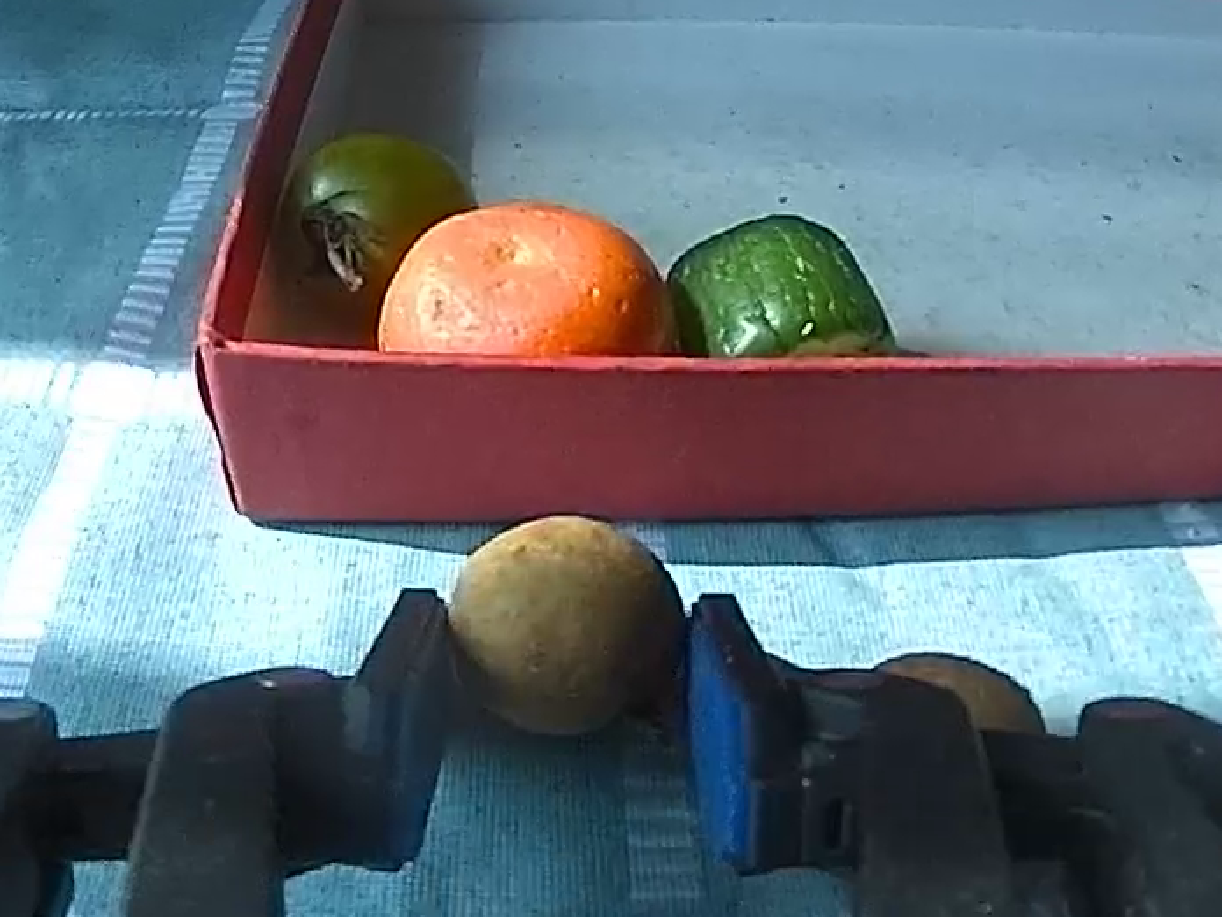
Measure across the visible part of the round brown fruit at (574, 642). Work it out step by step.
True size ≈ 2.5 cm
Opposite edges: (535, 519), (603, 730)
Size in the image = √((603 − 535)² + (730 − 519)²) = 222 px
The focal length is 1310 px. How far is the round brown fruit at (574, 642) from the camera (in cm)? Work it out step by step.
Distance = focal length × true size ÷ size in the image = 1310 × 2.5 ÷ 222 = 14.8 cm
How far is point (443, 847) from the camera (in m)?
0.147
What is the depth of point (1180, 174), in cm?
28.5
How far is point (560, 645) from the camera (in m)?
0.137
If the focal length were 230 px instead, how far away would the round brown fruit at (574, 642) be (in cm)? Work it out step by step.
Distance = focal length × true size ÷ size in the image = 230 × 2.5 ÷ 222 = 2.6 cm
